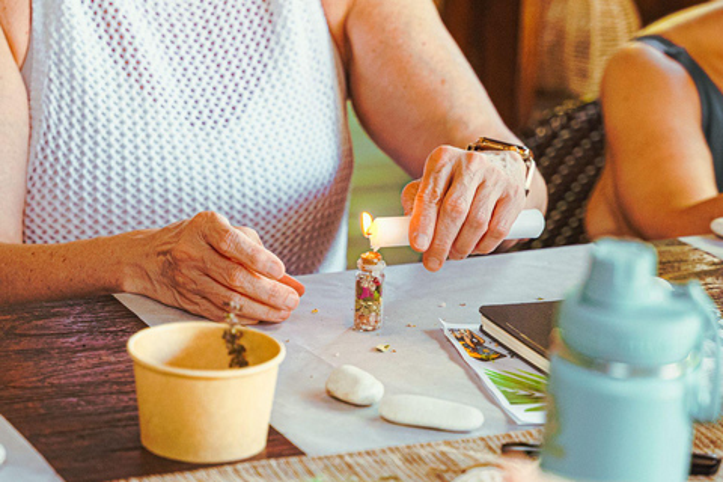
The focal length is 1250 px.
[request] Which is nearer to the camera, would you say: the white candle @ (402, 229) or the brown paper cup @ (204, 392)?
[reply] the brown paper cup
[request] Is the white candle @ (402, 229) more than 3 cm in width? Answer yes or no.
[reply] no
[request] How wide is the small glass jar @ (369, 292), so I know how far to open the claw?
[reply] Probably around 1.9 cm.
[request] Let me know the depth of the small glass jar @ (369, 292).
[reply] Approximately 88.2 cm.
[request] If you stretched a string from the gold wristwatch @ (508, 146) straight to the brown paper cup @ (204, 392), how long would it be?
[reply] It's about 48.7 cm.
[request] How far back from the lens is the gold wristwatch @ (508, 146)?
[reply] About 107.3 cm.
